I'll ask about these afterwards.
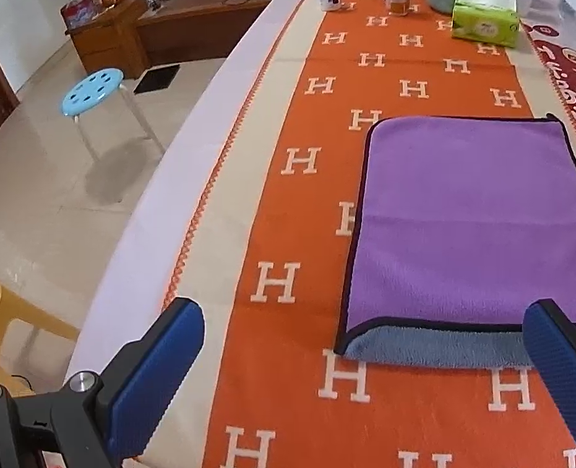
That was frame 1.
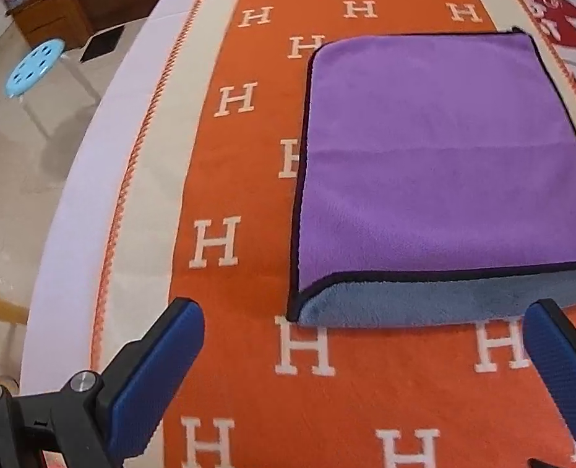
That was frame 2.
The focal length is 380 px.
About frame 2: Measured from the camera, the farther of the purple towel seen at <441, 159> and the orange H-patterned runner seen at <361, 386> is the purple towel.
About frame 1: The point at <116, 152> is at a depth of 1.88 m.
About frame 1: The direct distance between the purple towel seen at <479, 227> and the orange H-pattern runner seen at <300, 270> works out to 0.20 m.
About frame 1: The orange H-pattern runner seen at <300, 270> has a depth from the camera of 0.40 m.
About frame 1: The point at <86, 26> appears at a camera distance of 2.01 m.
